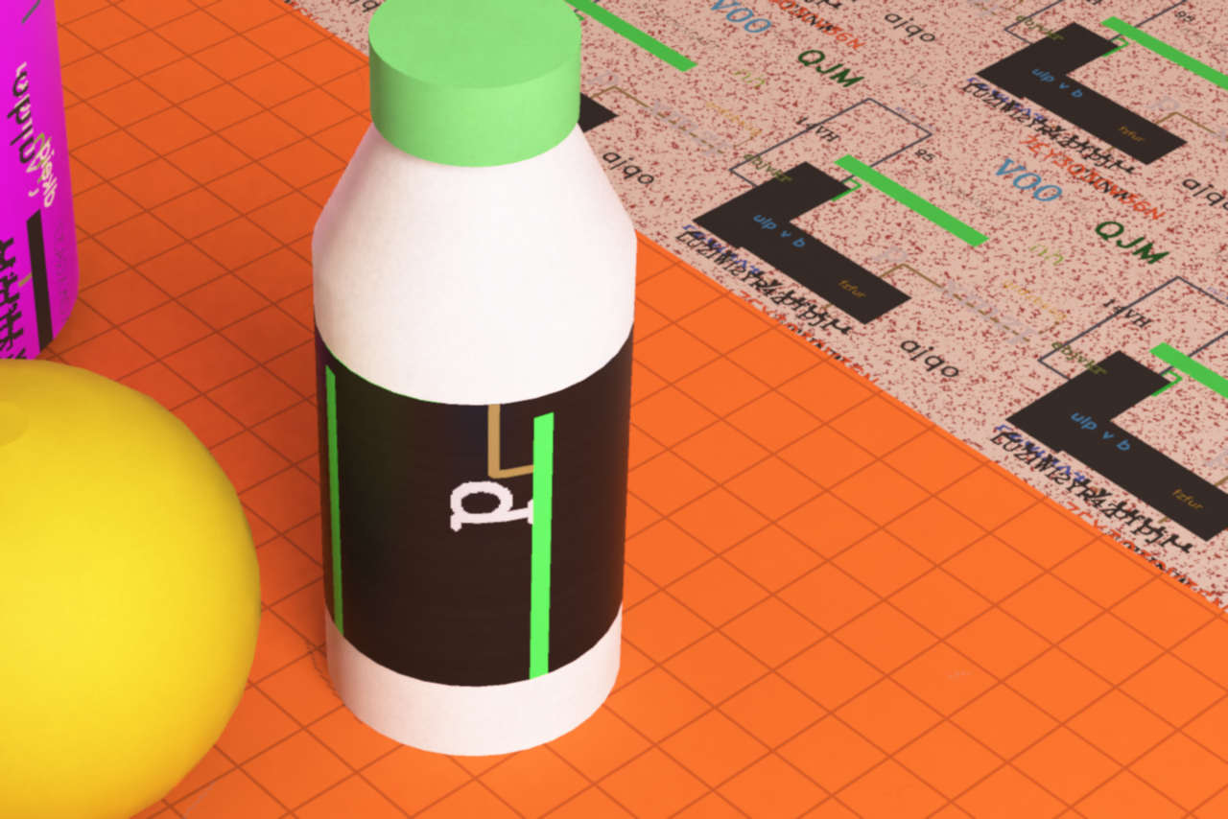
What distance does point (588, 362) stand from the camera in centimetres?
47.1

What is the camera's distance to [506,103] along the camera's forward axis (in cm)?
44.6

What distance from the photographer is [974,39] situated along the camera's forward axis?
2009 millimetres

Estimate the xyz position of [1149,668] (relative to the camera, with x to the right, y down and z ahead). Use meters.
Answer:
(0.088, 0.043, 0.530)

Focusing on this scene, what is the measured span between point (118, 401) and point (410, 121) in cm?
6.5

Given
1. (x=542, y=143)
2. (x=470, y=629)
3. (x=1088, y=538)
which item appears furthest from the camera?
(x=1088, y=538)

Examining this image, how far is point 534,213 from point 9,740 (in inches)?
4.11

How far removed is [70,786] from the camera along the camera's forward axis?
0.460m

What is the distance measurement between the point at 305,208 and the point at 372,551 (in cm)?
15.1

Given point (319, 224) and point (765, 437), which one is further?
point (765, 437)

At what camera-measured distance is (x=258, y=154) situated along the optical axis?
640mm

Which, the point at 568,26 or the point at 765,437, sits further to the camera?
the point at 765,437

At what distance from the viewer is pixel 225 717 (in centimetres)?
48.1

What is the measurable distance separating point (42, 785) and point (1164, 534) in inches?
48.72

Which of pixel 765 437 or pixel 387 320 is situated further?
pixel 765 437

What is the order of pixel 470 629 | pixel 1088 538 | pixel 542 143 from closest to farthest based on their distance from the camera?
1. pixel 542 143
2. pixel 470 629
3. pixel 1088 538

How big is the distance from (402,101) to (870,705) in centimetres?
13.6

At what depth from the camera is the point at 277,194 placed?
63.0cm

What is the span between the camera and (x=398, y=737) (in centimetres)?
51.1

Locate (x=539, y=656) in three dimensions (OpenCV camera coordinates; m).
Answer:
(-0.012, 0.038, 0.500)

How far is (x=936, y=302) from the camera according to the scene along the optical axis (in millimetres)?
1792

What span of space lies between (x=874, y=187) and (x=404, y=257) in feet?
4.712

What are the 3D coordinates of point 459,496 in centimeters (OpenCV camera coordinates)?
(-2.3, 1.3, 47.7)
